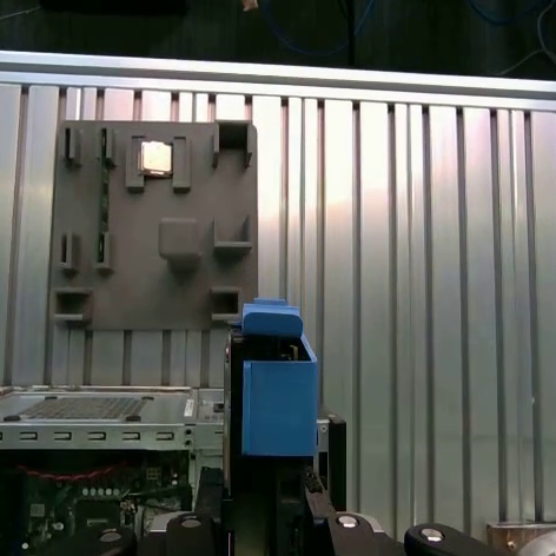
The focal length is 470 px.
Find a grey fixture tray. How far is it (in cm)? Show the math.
Position in the image: (156, 199)
Endpoints: (154, 123), (154, 329)
Span in the image = 329 - 123 = 206 px
True span ≈ 21.3 cm
Depth = focal length · true span / span in the image = 470 · 21.3 / 206 = 48.6 cm
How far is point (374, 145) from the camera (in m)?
0.51
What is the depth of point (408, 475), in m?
0.48
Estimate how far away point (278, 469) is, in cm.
12.9
